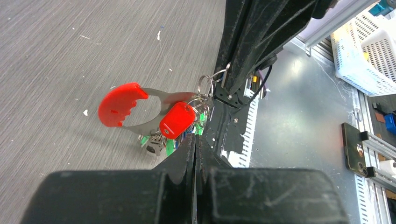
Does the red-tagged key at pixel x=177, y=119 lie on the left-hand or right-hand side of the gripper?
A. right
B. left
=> B
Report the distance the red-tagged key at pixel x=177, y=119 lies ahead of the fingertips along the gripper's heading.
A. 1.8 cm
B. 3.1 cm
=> B
